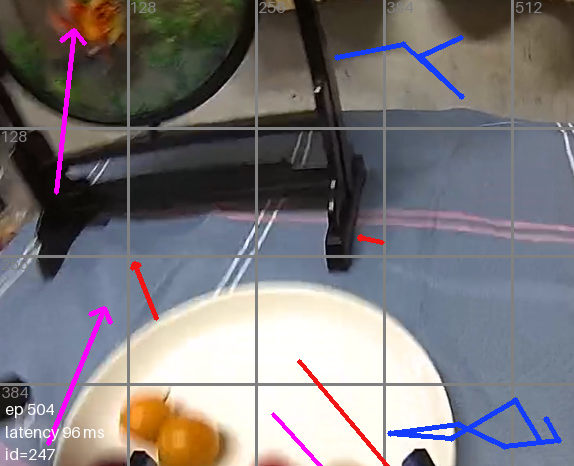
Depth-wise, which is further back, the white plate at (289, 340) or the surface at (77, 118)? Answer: The surface at (77, 118).
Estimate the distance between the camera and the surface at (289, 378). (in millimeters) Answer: 318 mm.
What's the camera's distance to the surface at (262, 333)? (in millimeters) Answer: 347 mm.
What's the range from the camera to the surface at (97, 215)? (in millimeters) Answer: 541 mm.
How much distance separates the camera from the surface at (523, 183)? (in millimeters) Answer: 414 mm.
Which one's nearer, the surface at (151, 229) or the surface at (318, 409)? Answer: The surface at (318, 409).
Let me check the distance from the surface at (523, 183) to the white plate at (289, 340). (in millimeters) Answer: 263 mm.
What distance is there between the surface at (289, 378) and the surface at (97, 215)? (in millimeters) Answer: 338 mm.
